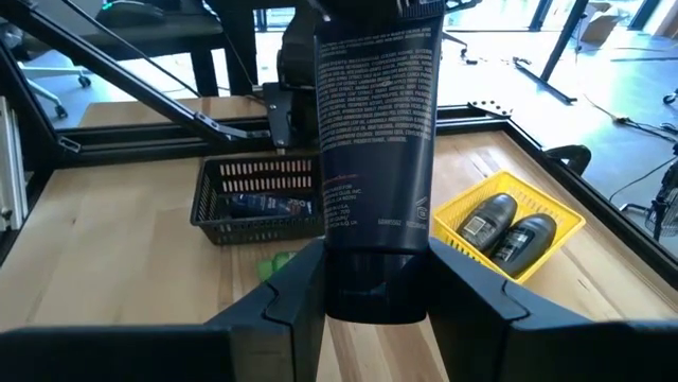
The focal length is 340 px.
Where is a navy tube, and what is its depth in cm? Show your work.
Position in the image: (377, 62)
Edge pixels: (361, 321), (379, 26)
Span in pixels = √((379 - 361)² + (321 - 26)²) = 296 px
Actual span ≈ 8.8 cm
Distance from the camera = focal length × actual span / span in pixels = 340 × 8.8 / 296 = 10.1 cm
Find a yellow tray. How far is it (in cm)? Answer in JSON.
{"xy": [535, 202], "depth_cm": 42.7}
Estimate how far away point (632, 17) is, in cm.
415.2
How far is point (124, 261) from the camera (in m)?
0.36
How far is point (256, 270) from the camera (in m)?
0.36
